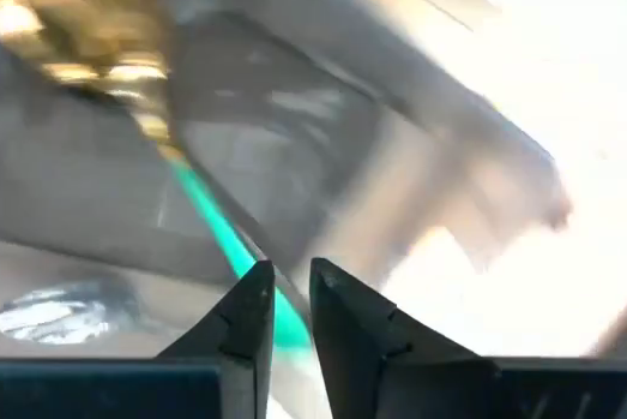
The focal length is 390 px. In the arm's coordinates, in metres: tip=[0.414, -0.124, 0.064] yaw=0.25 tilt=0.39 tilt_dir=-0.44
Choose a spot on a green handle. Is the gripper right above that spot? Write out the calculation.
Green handle: at (211, 221)
Spot straight below the gripper: (228, 159)
Offset right in the picture ≈ -0.010 m
Offset up in the picture ≈ -0.031 m
Picture right, in the arm's axes = (cos(yaw), sin(yaw)) = (cos(0.25), sin(0.25)) = (0.969, 0.247)
Picture up, in the arm's axes = (-sin(yaw), cos(yaw)) = (-0.247, 0.969)
Move = offset right · picture right + offset up · picture up = -0.010 · (0.969, 0.247) + (-0.031) · (-0.247, 0.969) = (-0.002, -0.033) m
Goal = tip + move = (0.414, -0.124) + (-0.002, -0.033) = (0.412, -0.157) m
Length of the move = √((-0.002)² + (-0.033)²) = 0.033 m
Lined up (within 0.02 m)? 0.033 ≥ 0.02, so no
